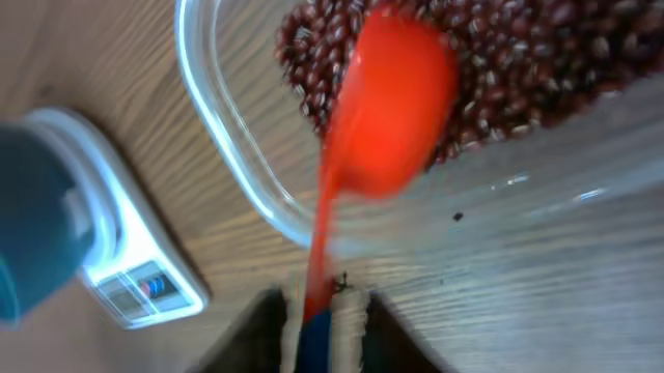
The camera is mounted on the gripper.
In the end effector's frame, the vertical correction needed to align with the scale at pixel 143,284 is 142 mm down.
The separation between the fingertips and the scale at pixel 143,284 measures 282 mm.
